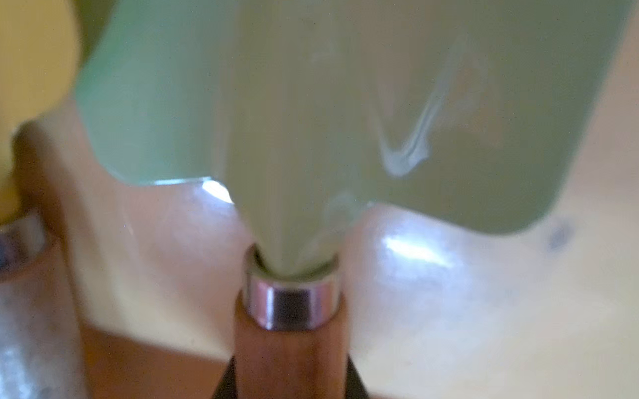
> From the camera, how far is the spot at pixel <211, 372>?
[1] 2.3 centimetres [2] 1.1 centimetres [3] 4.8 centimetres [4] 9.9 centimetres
[4]
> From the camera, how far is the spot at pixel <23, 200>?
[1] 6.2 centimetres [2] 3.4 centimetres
[1]
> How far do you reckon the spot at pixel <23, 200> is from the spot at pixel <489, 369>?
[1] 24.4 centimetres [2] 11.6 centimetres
[2]
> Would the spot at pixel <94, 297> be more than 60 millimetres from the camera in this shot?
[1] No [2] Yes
[2]
